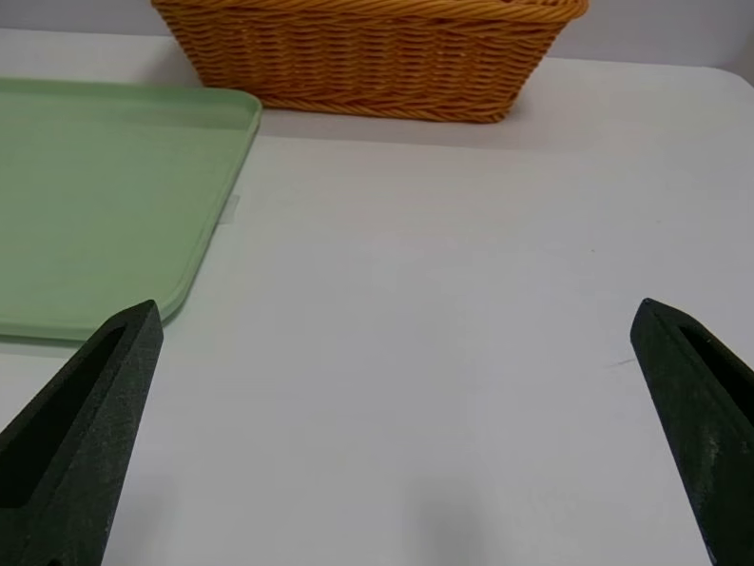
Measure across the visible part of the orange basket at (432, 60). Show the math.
True span ≈ 23.5 cm
Edges: (191, 61), (538, 61)
Span in the image = 538 - 191 = 347 px
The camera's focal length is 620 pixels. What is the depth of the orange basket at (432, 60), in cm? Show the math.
Distance = focal length * true span / span in the image = 620 * 23.5 / 347 = 42.0 cm
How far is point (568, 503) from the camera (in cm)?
21.2
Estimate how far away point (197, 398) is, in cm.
24.3
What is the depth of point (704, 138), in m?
0.442
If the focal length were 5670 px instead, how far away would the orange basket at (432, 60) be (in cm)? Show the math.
Distance = focal length * true span / span in the image = 5670 * 23.5 / 347 = 384.0 cm
